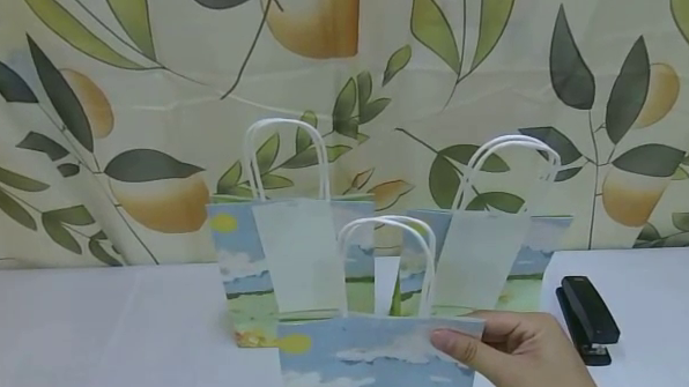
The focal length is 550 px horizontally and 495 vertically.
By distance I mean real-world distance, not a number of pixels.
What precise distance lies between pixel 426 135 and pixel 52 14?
0.36 meters

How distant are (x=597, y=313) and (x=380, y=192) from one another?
285mm

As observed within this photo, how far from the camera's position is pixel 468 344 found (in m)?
0.37

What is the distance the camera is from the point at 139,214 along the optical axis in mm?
659

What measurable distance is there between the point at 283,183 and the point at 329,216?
0.517ft

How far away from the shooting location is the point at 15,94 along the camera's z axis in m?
0.57

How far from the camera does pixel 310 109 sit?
0.58m

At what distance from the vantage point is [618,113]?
59.1 cm

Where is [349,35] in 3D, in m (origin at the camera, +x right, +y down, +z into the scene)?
(0.006, -0.160, 0.542)

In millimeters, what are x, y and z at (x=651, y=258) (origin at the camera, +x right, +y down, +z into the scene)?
(409, 95, 707)

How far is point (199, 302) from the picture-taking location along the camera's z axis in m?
0.66

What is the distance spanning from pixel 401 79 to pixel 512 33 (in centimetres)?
11.2

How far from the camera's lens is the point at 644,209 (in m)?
0.67

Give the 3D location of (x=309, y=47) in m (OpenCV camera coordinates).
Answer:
(-0.031, -0.148, 0.542)

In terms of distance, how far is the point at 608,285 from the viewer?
66.7 cm

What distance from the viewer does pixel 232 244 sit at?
524mm
